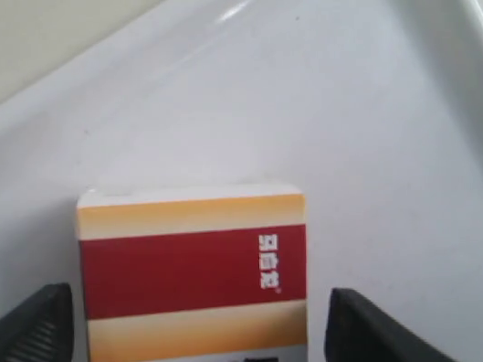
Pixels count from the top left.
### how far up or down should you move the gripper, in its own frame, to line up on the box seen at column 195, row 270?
Up by 0.6 inches.

